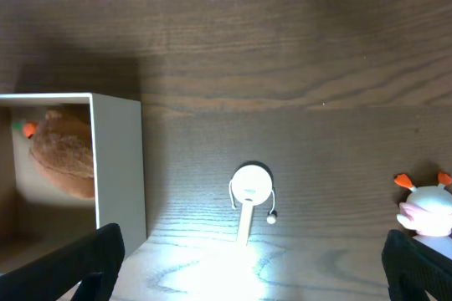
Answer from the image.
How far does the arm still need to advance before the fingertips are even with the brown toy @ x=61, y=135? Reply in plain English.
Along the tool axis, the brown toy @ x=61, y=135 sits beyond the tool tip by 18.9 cm.
In this image, is the plush toy @ x=433, y=213 less than 40 cm from the tips of the fingers? Yes or no?
yes
how far from the box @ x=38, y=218 are the gripper tips right now
Reply in plain English.
Measured at the fingertips, my distance to the box is 40.4 cm.
distance left right from fingers to the brown toy @ x=61, y=135? Reply in plain English.
Centering the tool tip on the brown toy @ x=61, y=135 calls for a sideways translation of 20.0 cm to the left.
